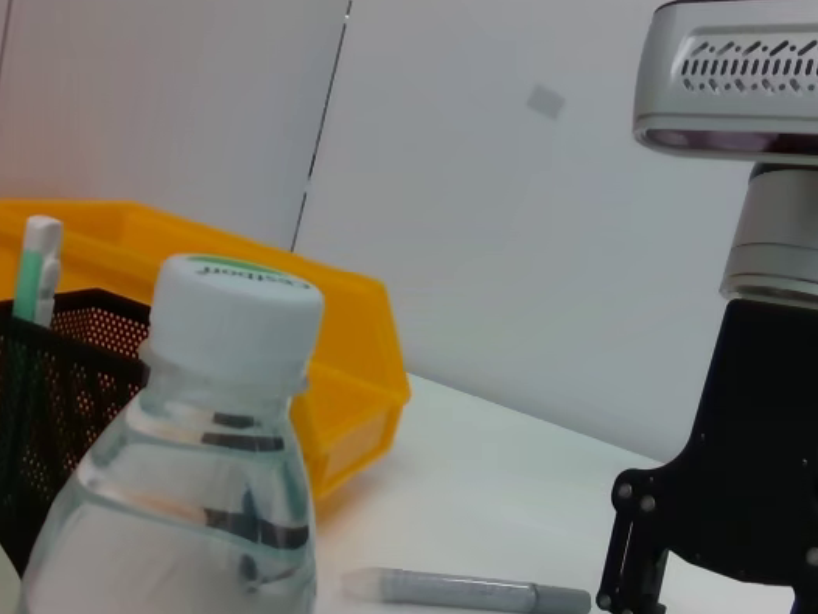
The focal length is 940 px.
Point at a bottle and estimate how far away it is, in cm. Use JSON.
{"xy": [165, 602], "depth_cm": 16.8}
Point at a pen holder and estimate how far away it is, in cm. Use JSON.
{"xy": [48, 386], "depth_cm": 35.3}
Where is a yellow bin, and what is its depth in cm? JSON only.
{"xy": [356, 401], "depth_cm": 54.9}
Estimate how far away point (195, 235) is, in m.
0.58
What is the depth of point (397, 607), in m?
0.45
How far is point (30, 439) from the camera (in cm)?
35.9
